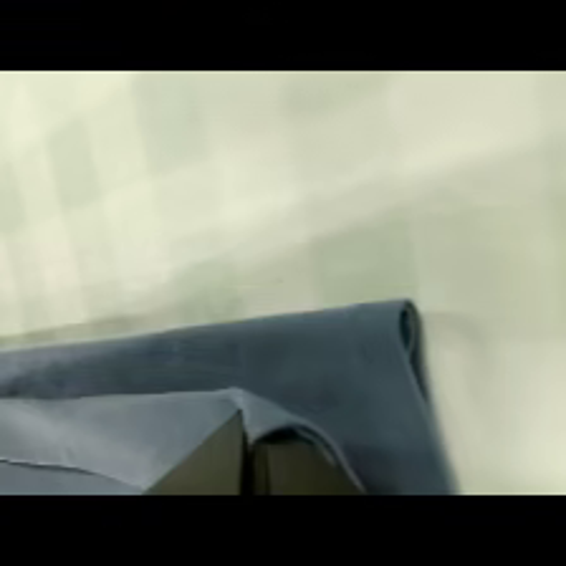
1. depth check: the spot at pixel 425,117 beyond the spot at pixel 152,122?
No.
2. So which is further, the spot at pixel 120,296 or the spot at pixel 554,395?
The spot at pixel 120,296.
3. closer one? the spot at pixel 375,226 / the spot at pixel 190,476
The spot at pixel 190,476.
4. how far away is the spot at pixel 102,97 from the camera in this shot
About 26.9 centimeters.
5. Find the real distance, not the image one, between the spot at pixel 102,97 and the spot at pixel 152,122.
About 3.9 centimeters.
